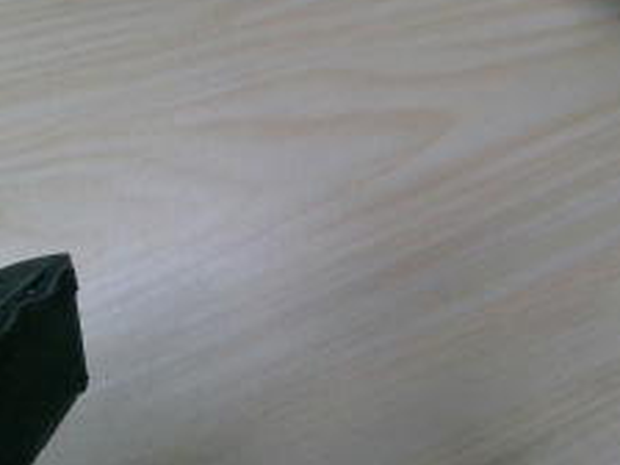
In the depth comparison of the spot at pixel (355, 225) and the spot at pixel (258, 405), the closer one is the spot at pixel (258, 405).
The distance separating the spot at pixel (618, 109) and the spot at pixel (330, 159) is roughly eighty-three millimetres.
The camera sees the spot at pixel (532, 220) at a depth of one hundred forty-seven millimetres.
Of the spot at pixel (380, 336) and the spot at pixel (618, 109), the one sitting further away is the spot at pixel (618, 109).
